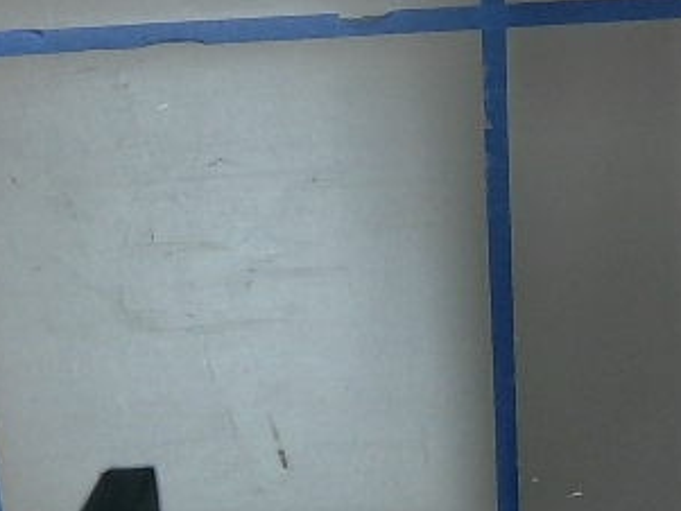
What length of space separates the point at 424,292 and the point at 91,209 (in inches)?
5.84

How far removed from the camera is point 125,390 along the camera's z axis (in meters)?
0.484

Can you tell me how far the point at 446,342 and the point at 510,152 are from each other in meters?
0.089

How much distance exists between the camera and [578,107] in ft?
1.434

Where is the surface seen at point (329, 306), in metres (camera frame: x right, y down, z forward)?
(-0.005, 0.022, 0.467)

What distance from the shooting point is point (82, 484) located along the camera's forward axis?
0.497 m

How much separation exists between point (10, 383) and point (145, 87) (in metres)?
0.150

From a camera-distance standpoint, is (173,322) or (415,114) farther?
(173,322)

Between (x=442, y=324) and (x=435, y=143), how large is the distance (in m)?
0.081

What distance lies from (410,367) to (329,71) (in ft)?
0.444

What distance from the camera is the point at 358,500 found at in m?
0.490

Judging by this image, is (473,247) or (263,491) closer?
(473,247)

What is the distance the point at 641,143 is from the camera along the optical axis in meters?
0.439

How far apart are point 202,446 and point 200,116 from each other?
0.151 metres

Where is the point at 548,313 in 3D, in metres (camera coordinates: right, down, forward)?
(0.091, 0.025, 0.461)

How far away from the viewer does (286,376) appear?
47.7 centimetres

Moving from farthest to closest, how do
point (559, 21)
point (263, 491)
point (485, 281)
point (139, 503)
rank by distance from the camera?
point (263, 491)
point (485, 281)
point (559, 21)
point (139, 503)

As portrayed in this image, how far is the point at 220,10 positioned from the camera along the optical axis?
43.7 cm

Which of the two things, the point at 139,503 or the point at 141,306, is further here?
the point at 141,306

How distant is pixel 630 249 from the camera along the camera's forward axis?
451 millimetres

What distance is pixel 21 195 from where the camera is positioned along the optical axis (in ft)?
1.521

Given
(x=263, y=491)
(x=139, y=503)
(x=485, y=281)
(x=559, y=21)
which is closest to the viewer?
(x=139, y=503)

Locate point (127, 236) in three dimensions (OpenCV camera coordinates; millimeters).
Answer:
(-92, -8, 465)
